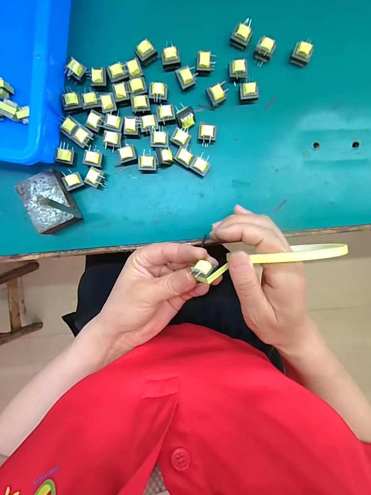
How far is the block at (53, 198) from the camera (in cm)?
26.8
